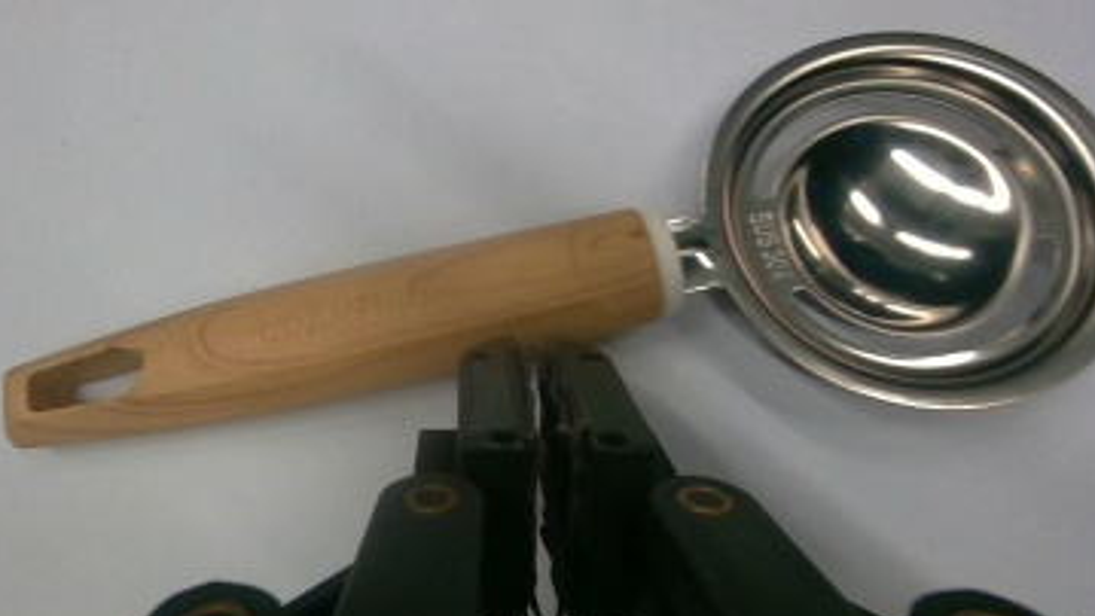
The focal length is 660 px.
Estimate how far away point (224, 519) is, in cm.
12.2
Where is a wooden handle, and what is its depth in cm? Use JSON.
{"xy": [352, 318], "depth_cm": 11.2}
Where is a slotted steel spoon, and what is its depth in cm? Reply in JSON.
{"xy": [907, 214], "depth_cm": 12.2}
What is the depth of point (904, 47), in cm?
12.7
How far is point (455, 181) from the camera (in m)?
0.14
